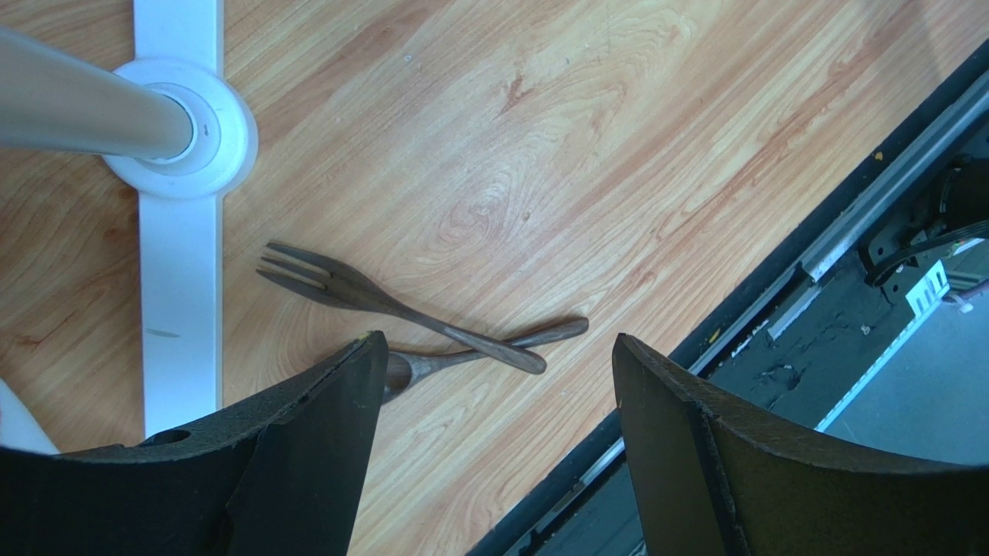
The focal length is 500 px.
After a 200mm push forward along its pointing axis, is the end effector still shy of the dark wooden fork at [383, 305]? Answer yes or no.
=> no
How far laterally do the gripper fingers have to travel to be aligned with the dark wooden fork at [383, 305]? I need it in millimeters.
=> left: 62mm
